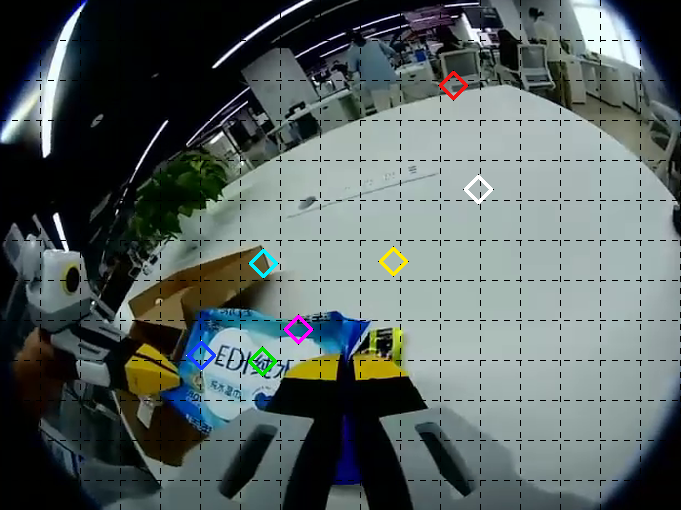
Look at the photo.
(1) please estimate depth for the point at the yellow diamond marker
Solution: 24.8 centimetres
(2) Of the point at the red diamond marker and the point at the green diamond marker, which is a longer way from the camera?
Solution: The point at the red diamond marker
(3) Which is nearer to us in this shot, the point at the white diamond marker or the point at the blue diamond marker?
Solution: The point at the blue diamond marker
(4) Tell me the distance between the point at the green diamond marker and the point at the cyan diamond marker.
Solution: 19.0 centimetres
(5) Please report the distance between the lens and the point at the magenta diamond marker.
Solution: 14.1 centimetres
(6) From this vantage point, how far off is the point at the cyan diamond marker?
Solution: 30.7 centimetres
